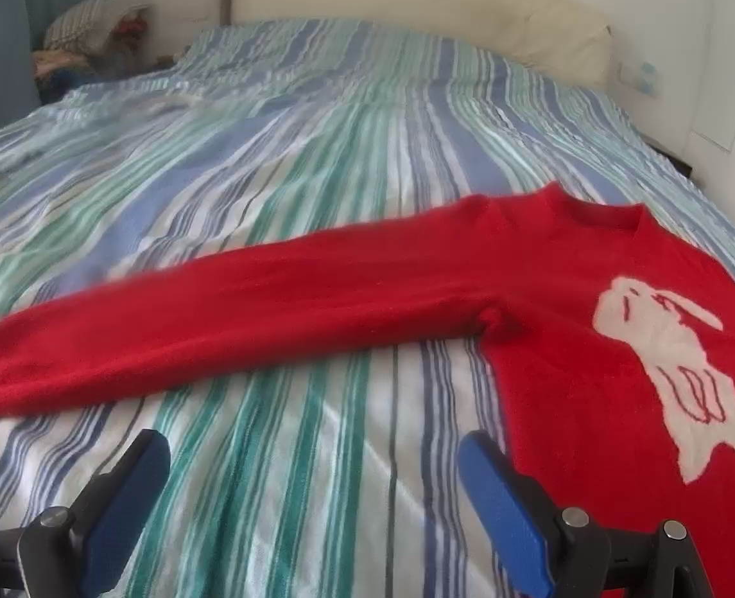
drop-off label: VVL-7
Prompt: Find the distance between the striped bedspread at (291,543) and the camera. Use mm. Reply in plain English.
Response: From where the picture was taken, the striped bedspread at (291,543) is about 121 millimeters away.

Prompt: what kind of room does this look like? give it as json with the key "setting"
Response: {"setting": "bedroom"}

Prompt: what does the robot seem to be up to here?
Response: it looks like it's getting ready to fold or handle a piece of clothing.

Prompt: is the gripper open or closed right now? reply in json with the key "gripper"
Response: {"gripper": "open"}

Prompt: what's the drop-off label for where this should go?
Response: the drop-off label is VVL-7.

